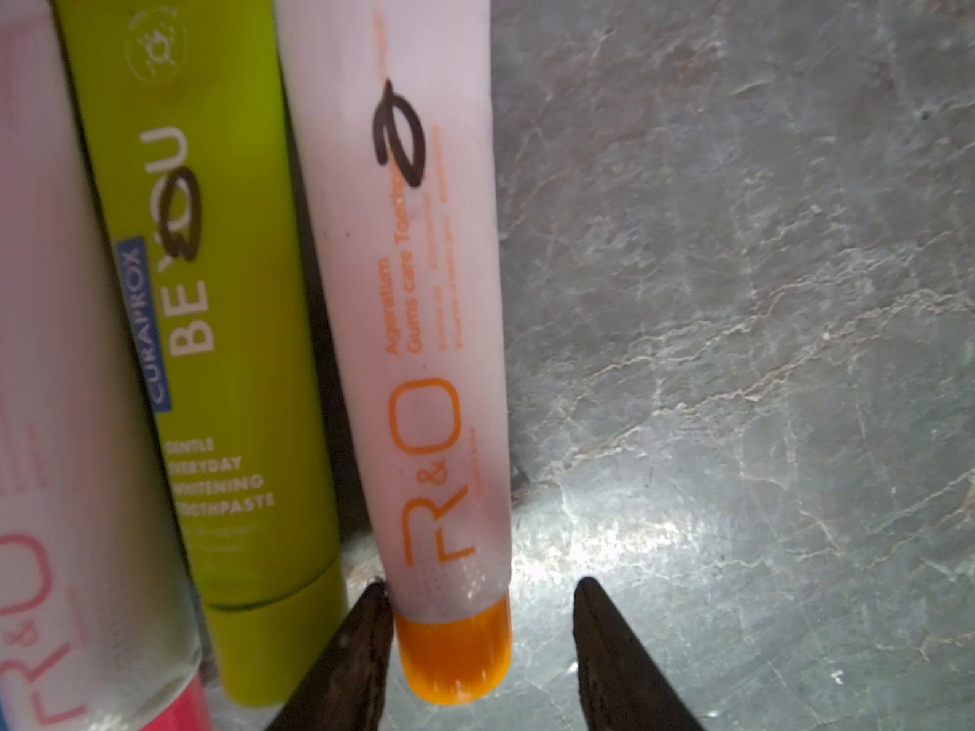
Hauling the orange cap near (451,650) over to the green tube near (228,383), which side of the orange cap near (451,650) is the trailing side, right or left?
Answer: Right.
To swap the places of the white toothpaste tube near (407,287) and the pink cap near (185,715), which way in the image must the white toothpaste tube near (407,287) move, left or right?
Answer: Left.
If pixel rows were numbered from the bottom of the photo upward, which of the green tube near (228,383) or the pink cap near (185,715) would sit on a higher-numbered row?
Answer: The green tube.
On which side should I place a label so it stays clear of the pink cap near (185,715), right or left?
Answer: Right.
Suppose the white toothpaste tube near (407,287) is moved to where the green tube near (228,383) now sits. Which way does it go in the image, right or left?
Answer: Left.
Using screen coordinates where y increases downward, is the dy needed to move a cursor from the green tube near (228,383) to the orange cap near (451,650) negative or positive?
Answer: Positive.
